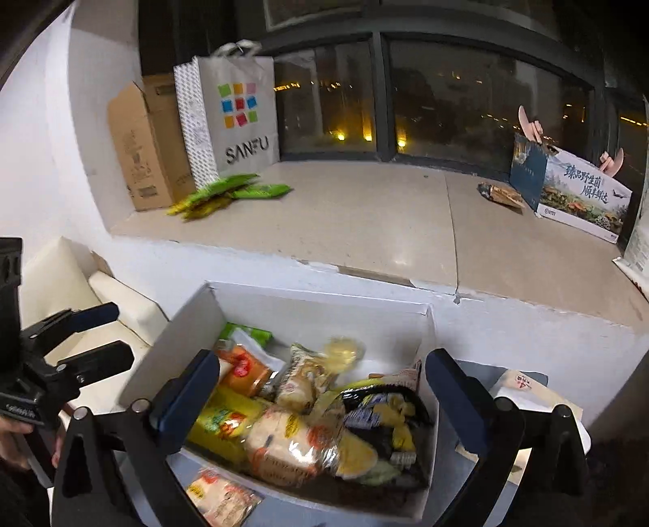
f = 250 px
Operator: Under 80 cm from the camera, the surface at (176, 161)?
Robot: yes
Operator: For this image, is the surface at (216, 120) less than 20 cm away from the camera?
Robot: no
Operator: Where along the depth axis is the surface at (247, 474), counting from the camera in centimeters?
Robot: about 18 cm
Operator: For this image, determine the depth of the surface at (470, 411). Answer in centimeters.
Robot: about 6 cm
